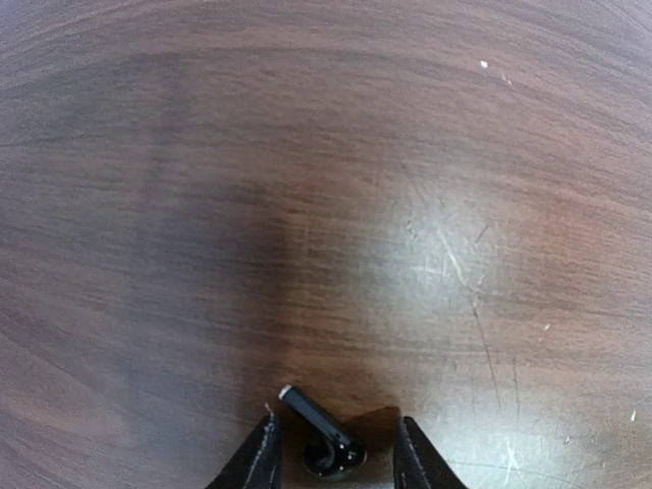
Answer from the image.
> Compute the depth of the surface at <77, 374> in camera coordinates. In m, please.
0.096 m.
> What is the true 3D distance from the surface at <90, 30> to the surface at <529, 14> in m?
0.184 m.
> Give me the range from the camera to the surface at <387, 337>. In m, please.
0.097 m.
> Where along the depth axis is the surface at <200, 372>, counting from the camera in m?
0.096 m.
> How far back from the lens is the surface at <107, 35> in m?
0.100 m.
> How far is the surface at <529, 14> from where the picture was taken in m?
0.100 m.
